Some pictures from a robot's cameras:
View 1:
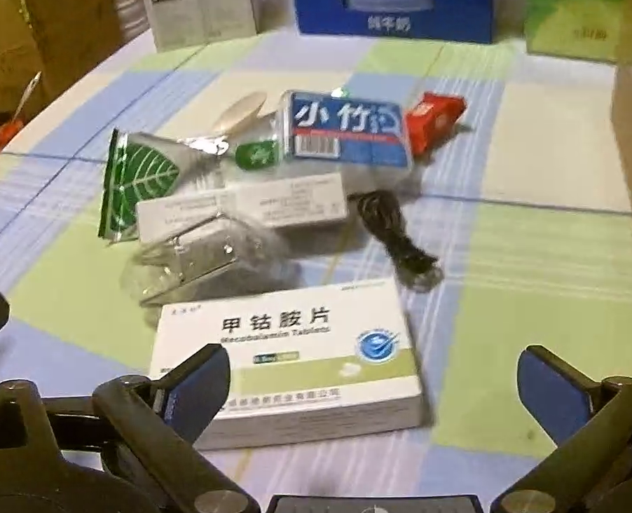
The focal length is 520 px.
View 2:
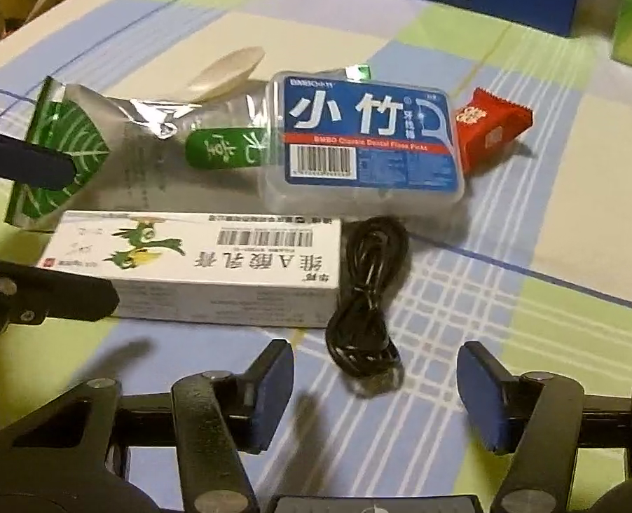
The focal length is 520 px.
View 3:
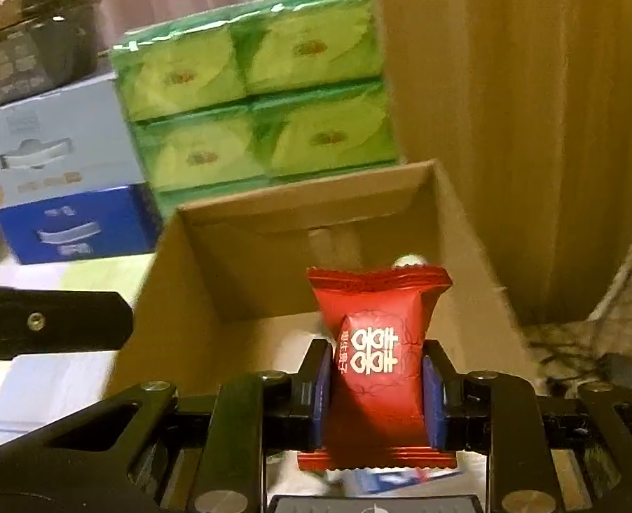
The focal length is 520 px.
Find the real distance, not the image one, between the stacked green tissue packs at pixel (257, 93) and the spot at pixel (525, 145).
45.9 cm
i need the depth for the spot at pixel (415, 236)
42.7 cm
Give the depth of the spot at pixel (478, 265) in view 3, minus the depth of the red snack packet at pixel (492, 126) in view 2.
4.9 cm
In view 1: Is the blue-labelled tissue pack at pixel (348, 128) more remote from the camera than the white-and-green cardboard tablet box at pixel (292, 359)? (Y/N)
Y
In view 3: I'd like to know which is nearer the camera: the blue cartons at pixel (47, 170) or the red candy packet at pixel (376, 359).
the red candy packet
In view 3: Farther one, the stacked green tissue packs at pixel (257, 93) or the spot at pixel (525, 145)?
the spot at pixel (525, 145)
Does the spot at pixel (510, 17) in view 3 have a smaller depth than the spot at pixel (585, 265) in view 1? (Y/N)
N
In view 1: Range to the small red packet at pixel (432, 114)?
36.1 cm
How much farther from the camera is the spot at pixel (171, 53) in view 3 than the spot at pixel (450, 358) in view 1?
21.9 cm
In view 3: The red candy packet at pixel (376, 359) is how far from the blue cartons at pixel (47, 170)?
55.7 cm
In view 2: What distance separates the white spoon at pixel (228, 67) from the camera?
30.5 cm
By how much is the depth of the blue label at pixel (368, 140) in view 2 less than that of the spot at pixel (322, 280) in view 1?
9.0 cm
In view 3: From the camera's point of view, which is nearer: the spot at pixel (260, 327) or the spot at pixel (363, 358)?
the spot at pixel (363, 358)
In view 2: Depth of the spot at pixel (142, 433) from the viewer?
8.9 cm
